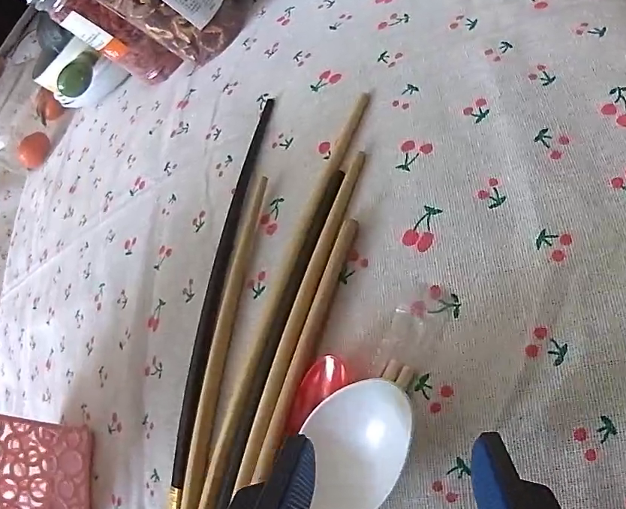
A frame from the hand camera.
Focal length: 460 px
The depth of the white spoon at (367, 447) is 12.0 centimetres.
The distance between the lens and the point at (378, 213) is 17.5 centimetres.
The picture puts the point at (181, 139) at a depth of 28.5 centimetres.
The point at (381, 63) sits 20.7 centimetres from the camera.
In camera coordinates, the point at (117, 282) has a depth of 27.5 centimetres.
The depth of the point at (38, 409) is 30.3 centimetres.
